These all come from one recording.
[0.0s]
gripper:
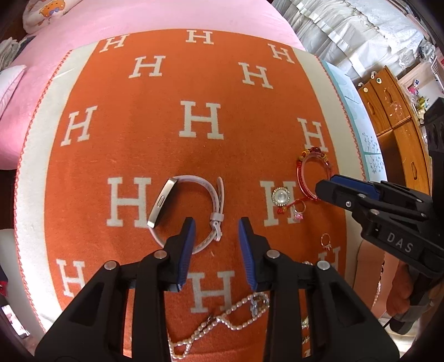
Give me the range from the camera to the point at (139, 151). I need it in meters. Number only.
0.155

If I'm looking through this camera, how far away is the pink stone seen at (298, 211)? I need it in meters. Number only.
0.171

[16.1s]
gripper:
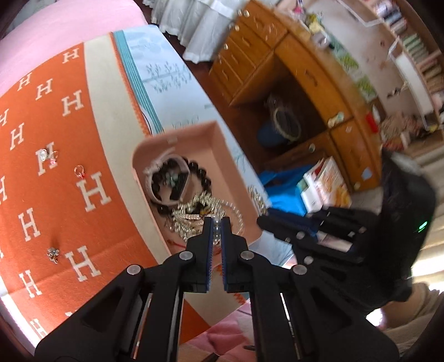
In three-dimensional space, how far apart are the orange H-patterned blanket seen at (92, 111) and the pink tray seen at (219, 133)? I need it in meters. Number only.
0.224

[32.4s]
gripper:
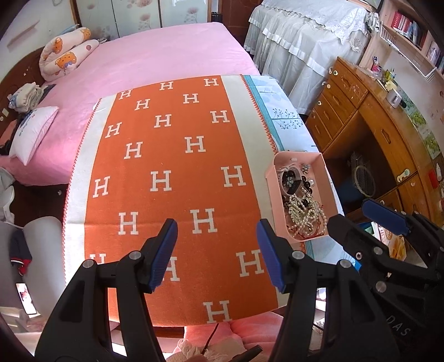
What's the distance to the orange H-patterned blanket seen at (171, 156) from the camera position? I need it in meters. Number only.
0.371

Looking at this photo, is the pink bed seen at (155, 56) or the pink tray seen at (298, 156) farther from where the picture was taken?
pink bed

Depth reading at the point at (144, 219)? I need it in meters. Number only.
0.304

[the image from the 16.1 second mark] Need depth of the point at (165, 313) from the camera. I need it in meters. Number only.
0.043

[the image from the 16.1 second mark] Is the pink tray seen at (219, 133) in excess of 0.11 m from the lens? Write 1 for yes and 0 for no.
1

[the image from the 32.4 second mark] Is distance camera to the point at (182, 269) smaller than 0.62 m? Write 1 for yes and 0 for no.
1

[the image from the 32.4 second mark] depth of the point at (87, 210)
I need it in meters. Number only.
0.301

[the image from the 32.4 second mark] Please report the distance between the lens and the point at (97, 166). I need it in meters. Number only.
0.355

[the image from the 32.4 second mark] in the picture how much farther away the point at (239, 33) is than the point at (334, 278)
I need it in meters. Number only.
2.478

